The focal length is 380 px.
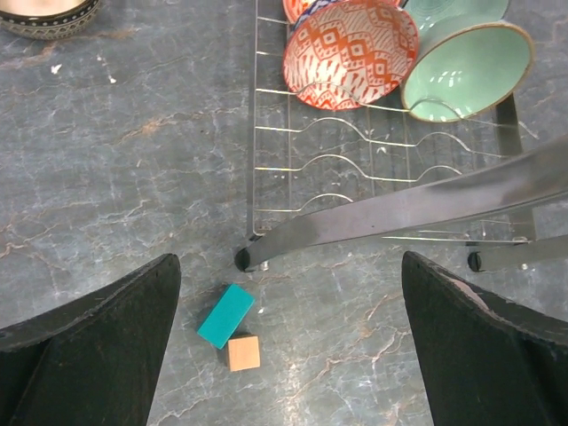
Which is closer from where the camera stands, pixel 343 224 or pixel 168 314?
pixel 168 314

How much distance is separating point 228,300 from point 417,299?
220mm

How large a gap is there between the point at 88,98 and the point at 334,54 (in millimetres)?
233

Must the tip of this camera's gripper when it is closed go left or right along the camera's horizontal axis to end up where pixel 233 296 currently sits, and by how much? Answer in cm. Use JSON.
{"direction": "left", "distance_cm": 4.4}

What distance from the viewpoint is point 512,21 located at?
54.0cm

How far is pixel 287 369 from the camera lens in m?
0.347

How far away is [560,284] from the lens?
1.495 ft

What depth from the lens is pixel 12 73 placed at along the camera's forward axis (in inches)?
13.39

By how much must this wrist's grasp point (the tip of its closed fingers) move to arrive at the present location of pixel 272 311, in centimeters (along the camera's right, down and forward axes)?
(-1.2, 7.2, 20.6)

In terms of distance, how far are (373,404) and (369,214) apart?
254 millimetres

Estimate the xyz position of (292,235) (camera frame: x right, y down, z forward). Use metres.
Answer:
(0.005, 0.014, 0.232)

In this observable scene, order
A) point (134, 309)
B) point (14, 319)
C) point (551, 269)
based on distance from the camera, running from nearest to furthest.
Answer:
1. point (134, 309)
2. point (14, 319)
3. point (551, 269)

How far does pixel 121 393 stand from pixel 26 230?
277 millimetres

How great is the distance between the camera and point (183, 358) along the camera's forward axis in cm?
32.6

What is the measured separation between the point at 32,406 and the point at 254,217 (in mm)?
306

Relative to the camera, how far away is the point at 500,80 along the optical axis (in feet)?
1.218

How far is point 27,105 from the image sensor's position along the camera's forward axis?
338 millimetres

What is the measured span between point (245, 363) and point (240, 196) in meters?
0.151

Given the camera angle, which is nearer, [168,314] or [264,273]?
[168,314]

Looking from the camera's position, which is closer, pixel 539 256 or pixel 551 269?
pixel 539 256

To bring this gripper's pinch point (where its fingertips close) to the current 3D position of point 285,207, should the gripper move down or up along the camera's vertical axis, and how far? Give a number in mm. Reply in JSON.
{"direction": "up", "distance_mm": 25}

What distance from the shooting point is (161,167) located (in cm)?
35.7

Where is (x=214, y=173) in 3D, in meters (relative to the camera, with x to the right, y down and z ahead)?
(-0.067, -0.038, 0.369)

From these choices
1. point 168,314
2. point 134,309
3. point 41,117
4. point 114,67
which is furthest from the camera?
point 114,67

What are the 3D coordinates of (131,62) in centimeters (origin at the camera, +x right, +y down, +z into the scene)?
(-14.7, -14.5, 37.2)

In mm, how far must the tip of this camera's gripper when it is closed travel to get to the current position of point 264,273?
216

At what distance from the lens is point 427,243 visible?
0.417m
